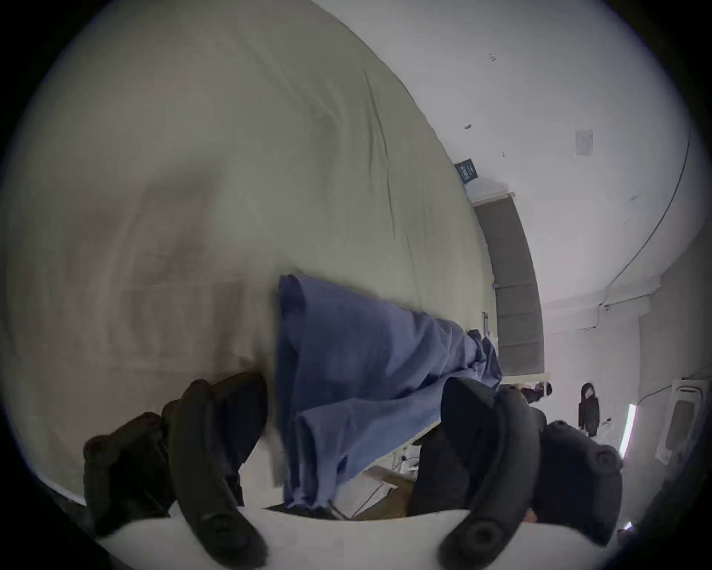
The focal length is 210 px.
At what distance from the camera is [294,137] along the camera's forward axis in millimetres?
132

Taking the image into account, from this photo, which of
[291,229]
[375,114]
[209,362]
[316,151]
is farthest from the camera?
[375,114]

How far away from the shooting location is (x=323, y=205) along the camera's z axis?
0.496 ft

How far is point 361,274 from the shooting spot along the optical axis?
0.575 feet

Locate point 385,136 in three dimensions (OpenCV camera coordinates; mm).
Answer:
(44, -227, 266)

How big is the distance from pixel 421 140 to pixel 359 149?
0.393 metres

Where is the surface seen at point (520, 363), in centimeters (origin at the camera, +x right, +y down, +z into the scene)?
(83.8, 40.0, 81.8)

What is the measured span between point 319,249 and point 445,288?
0.286 metres

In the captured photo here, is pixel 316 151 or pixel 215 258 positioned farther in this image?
pixel 316 151

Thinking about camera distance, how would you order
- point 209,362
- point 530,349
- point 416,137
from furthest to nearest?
point 530,349
point 416,137
point 209,362

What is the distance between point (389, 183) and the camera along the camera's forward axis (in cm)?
24.1

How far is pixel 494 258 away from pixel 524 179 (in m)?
0.653

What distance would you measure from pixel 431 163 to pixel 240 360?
591 millimetres

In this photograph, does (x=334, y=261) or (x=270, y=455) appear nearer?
(x=270, y=455)

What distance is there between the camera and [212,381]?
0.079m

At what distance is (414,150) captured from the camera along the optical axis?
14.60 inches

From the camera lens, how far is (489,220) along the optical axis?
1.161 meters

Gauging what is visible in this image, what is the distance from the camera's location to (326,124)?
0.162 m

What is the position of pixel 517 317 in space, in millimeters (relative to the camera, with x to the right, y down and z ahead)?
(856, 166, 898)

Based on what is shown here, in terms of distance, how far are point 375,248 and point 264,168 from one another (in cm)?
12.1

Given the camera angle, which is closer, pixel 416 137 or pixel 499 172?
pixel 416 137

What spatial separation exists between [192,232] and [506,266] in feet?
4.355

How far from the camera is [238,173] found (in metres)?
0.099
